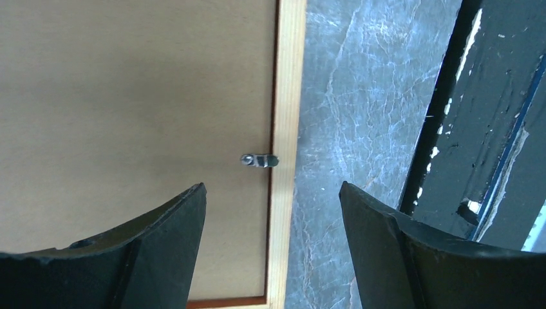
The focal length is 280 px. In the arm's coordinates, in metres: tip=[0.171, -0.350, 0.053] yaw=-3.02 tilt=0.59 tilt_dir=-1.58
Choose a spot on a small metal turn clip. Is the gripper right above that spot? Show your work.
Small metal turn clip: pixel (251, 159)
Where the gripper would land: (270, 172)
Gap right in the image ≈ -0.012 m
Gap up in the image ≈ 0.009 m
Image right, in the arm's axes = (cos(yaw), sin(yaw)) = (cos(-3.02), sin(-3.02)) = (-0.993, -0.121)
Image up, in the arm's axes = (-sin(yaw), cos(yaw)) = (0.121, -0.993)
Move = gap right · image right + gap up · image up = -0.012 · (-0.993, -0.121) + 0.009 · (0.121, -0.993) = (0.013, -0.007) m
Target = tip + move = (0.171, -0.350) + (0.013, -0.007) = (0.184, -0.357) m
Length of the move = √(0.013² + (-0.007)²) = 0.015 m
Lined up (within 0.02 m)? 0.015 < 0.02, so yes
